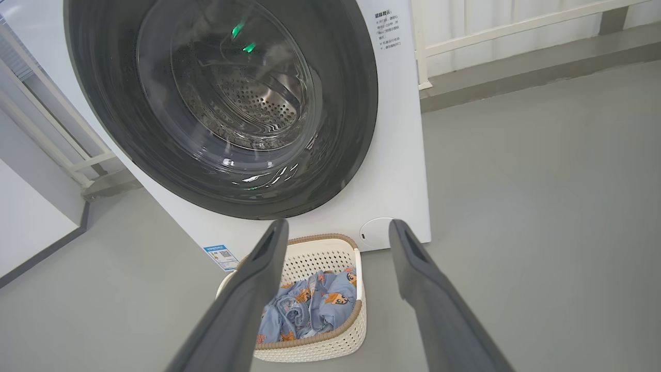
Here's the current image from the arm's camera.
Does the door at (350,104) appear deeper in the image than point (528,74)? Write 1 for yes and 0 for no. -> 0
